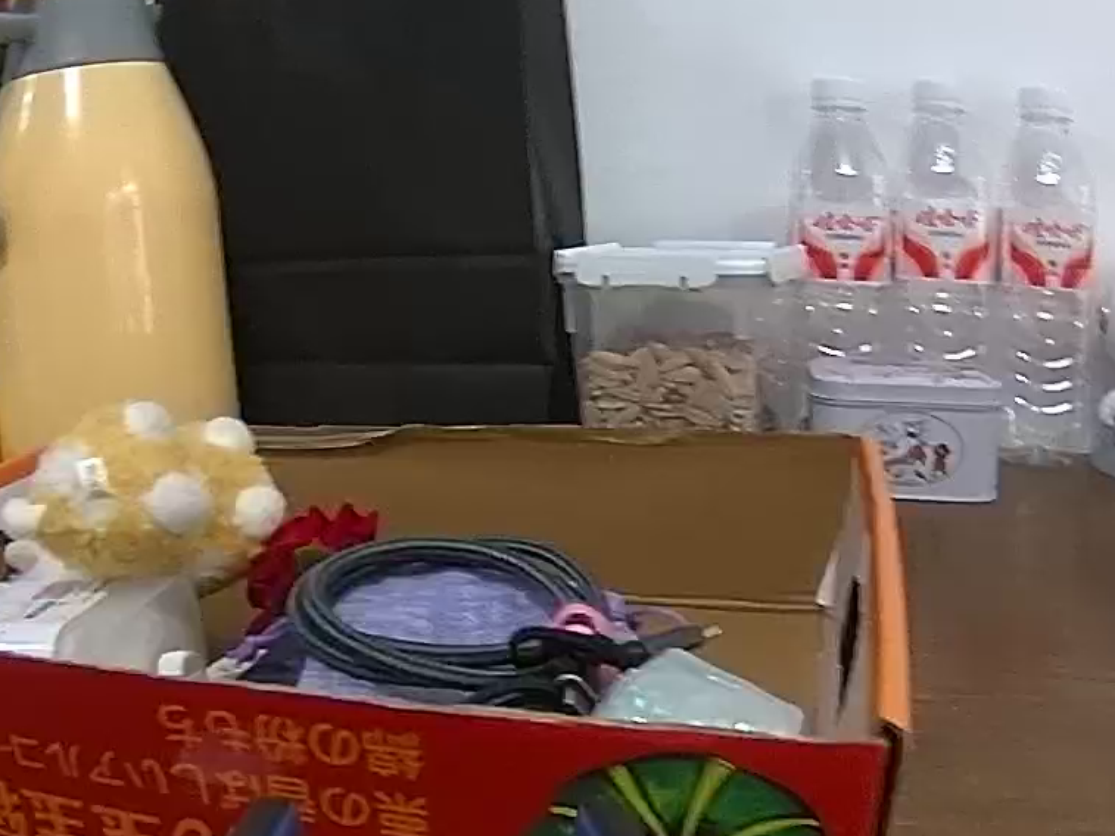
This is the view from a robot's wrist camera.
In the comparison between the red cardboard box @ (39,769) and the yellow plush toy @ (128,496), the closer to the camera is the red cardboard box.
